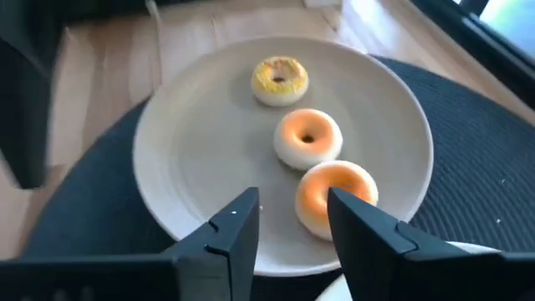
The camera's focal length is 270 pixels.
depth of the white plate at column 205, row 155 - 0.202 m.
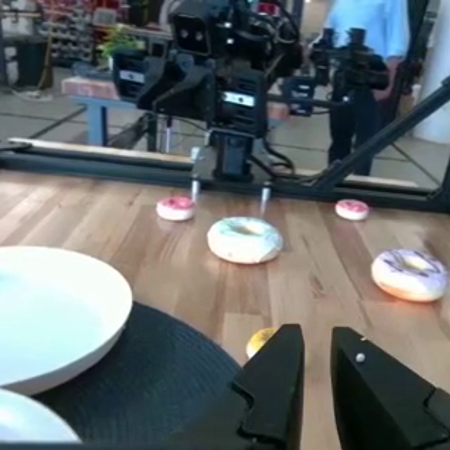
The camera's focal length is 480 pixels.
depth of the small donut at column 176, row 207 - 0.618 m.
